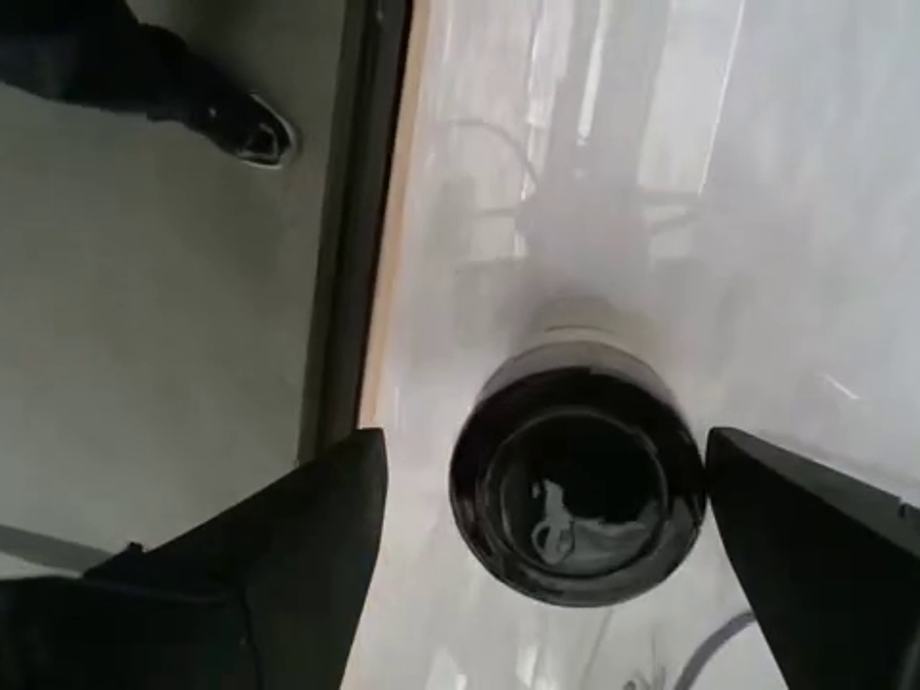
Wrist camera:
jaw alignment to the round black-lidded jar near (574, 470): 3 mm right and 0 mm down
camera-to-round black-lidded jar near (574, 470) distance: 105 mm
